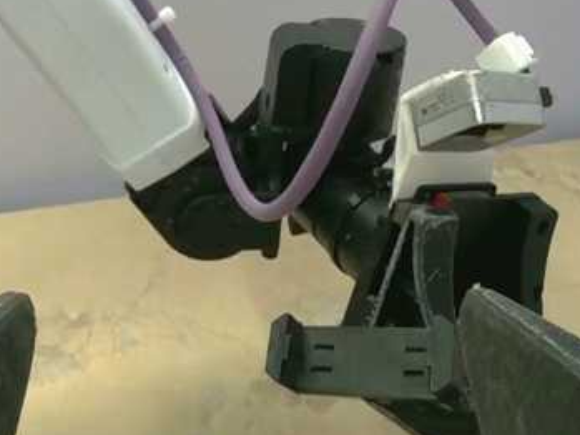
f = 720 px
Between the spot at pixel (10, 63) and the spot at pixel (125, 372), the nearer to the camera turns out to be the spot at pixel (125, 372).
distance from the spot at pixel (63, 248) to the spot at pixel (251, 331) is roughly 20.9 centimetres
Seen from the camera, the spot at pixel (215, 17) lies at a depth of 66.4 centimetres.
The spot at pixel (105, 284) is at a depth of 59.1 centimetres.
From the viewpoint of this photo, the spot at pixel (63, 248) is 63.8 centimetres away.
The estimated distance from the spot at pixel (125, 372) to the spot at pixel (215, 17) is 33.8 centimetres.
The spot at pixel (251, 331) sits 53.8 centimetres from the camera.
